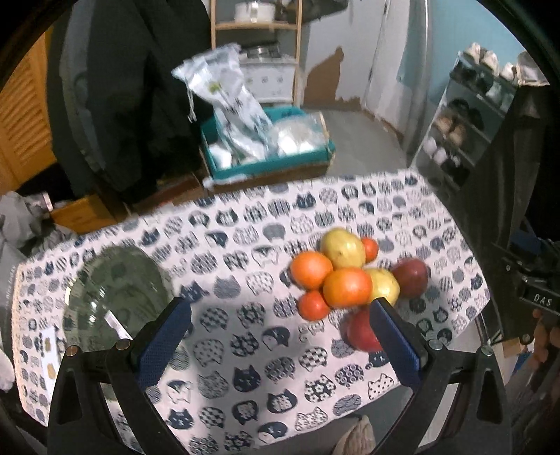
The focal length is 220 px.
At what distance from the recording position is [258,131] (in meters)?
0.522

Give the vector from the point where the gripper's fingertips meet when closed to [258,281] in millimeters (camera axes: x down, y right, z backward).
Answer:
(34, -30, -191)

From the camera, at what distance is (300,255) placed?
30.0cm

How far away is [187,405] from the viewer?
20.3 cm

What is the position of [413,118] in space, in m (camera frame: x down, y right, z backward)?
(-0.818, 0.939, -1.104)

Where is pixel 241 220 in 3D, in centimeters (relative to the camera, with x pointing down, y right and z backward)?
(-2.7, -6.5, -37.5)

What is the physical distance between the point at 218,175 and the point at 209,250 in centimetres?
23.9

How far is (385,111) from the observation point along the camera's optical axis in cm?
142.3

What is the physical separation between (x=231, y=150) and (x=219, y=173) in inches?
4.54

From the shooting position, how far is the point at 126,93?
31.7 centimetres

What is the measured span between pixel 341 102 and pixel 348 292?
183.4 centimetres

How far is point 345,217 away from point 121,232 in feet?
1.453

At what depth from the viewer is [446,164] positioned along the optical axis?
2.790 feet

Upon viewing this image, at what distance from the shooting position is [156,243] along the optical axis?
33.5cm

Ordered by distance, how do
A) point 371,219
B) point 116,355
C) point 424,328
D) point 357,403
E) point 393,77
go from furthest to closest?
1. point 393,77
2. point 371,219
3. point 424,328
4. point 357,403
5. point 116,355

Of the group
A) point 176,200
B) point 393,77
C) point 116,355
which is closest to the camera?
point 116,355

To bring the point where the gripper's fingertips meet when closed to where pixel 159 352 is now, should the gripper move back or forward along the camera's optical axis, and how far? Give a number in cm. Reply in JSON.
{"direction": "back", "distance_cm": 5.8}

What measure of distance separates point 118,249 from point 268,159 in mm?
389

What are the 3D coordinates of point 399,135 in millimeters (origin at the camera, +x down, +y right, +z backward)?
(-813, 976, -1393)

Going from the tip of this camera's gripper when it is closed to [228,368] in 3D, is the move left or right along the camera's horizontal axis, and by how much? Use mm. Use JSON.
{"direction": "left", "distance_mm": 62}

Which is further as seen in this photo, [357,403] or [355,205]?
[355,205]

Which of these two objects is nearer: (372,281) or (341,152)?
(372,281)

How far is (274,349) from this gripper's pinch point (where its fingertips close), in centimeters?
17.9

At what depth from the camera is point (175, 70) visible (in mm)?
330

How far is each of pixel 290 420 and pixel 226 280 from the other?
219mm

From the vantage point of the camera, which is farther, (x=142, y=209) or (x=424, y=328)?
(x=142, y=209)

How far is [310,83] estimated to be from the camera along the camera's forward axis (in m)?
1.338
